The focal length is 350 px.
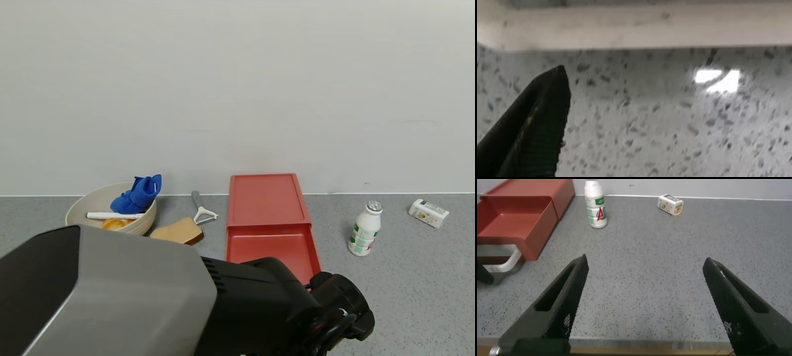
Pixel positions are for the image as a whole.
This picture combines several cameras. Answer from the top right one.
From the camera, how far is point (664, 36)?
0.094m

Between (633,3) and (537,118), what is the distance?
55 mm

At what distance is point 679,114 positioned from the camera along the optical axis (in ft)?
0.472

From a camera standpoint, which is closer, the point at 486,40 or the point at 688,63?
the point at 486,40

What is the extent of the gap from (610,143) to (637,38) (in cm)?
7.0

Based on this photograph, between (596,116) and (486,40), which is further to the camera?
(596,116)

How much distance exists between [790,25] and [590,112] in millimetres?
87

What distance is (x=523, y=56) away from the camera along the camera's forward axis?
0.138 m

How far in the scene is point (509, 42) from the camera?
9.9 centimetres

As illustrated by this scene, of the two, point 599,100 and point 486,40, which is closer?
point 486,40

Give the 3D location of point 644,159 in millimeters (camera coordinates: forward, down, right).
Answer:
(156, 32, 5)

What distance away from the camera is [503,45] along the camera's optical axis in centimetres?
10.0

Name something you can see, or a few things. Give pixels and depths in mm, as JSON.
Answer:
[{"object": "white loop handle", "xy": [700, 18], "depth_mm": 92}]

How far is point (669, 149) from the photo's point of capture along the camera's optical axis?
0.152 m

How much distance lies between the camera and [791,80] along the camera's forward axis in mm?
133

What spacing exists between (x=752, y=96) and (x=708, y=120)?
21 mm

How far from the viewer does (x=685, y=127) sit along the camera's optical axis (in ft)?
0.481

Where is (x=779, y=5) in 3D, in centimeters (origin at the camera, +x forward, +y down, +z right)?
(9.1, -2.3, 4.0)
